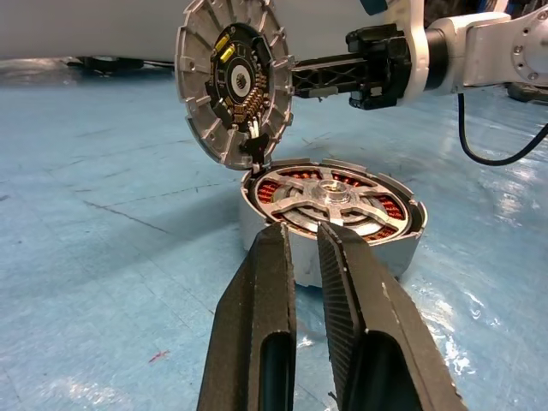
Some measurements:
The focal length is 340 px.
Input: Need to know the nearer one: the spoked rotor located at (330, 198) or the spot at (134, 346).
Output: The spot at (134, 346)
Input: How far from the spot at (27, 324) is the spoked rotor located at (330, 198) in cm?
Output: 13.8 cm
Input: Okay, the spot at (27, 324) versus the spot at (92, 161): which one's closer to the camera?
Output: The spot at (27, 324)
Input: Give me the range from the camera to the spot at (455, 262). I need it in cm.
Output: 19.1 cm
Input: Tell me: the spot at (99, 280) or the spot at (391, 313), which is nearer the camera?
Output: The spot at (391, 313)
